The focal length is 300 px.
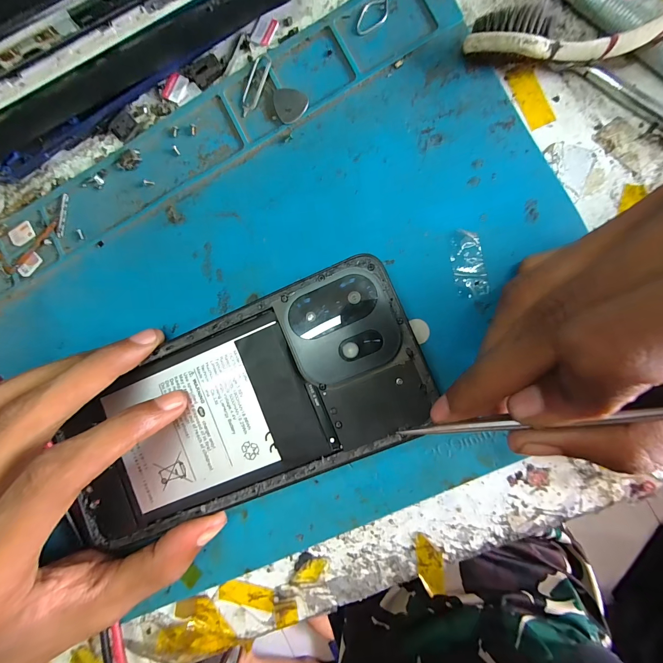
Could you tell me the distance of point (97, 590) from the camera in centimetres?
11.8

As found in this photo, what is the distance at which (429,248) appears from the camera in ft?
0.409

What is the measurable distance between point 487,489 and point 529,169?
128 millimetres

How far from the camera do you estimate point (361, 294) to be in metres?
0.118

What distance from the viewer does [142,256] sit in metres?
0.140

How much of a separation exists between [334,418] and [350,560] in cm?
6.3

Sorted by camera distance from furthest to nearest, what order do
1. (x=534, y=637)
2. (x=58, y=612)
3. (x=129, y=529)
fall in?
(x=534, y=637) → (x=129, y=529) → (x=58, y=612)

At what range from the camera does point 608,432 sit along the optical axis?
80mm

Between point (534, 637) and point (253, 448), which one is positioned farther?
point (534, 637)

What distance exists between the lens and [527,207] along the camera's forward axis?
0.119 metres

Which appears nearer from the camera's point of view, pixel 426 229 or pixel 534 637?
pixel 426 229

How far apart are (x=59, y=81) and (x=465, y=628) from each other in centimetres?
44.2

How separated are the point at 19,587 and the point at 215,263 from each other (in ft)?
0.412

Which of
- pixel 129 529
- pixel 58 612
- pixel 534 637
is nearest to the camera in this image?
pixel 58 612

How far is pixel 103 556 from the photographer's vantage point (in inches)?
5.20

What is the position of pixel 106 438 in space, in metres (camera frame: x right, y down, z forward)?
(-0.077, 0.037, 0.104)

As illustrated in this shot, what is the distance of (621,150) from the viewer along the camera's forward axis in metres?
0.117

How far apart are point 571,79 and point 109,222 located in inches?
8.07

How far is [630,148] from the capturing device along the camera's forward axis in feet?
0.383

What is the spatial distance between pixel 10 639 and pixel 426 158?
22.7cm

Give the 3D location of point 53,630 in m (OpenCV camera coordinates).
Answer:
(-0.102, 0.110, 0.112)

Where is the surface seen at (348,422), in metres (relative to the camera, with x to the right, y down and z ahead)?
(0.007, 0.036, 0.121)
